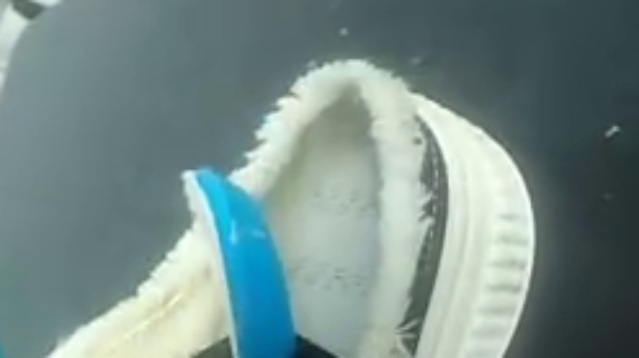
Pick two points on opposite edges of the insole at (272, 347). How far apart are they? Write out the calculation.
True size ~ 1.3 cm
Edges: (232, 354), (298, 343)
Size in pixels = sqrt((298 - 232)**2 + (354 - 343)**2) = 67 px
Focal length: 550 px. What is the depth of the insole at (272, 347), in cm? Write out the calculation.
Depth = focal length * true size / size in pixels = 550 * 1.3 / 67 = 10.7 cm
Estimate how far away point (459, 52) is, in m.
0.164
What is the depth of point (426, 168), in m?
0.116
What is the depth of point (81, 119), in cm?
37.9
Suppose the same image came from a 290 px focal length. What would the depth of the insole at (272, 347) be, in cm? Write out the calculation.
Depth = focal length * true size / size in pixels = 290 * 1.3 / 67 = 5.6 cm
